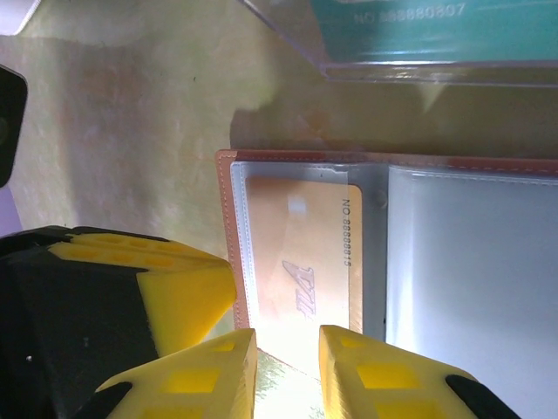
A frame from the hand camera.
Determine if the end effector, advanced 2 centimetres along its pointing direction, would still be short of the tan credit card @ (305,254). yes
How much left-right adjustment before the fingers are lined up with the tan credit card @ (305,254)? right: 0.8 centimetres
